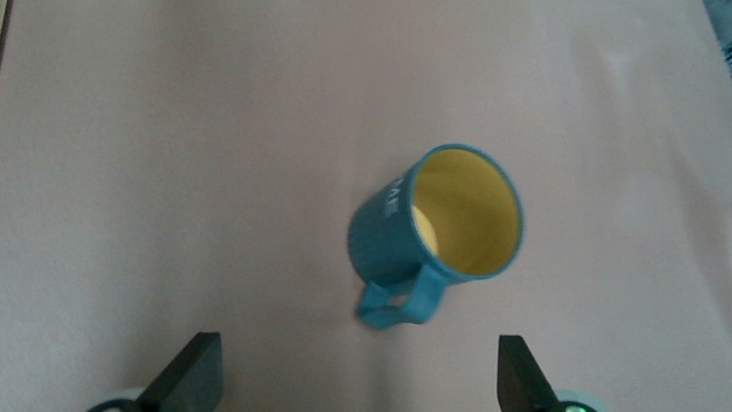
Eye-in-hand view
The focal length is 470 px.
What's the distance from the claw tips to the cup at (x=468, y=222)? Estimated at 14 centimeters.
